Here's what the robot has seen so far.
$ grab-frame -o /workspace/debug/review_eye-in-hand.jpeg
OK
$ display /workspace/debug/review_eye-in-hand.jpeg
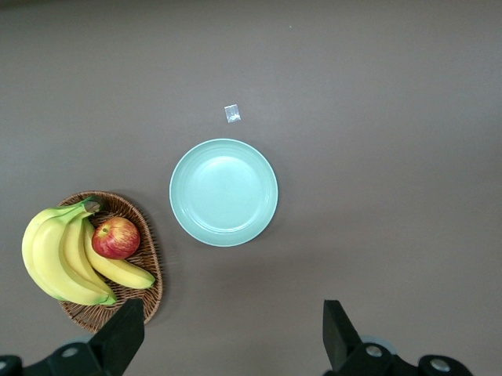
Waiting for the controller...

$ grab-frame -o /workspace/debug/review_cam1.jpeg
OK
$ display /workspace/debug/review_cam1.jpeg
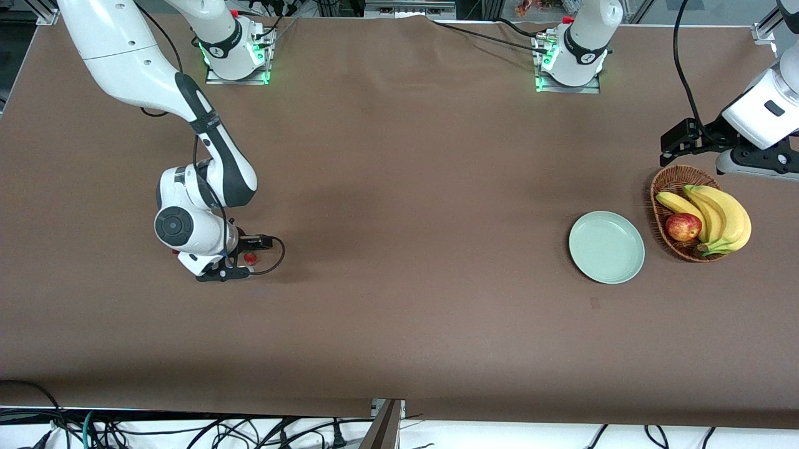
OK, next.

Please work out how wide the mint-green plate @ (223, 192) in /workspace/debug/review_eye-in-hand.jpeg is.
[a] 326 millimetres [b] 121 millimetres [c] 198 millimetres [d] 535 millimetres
c

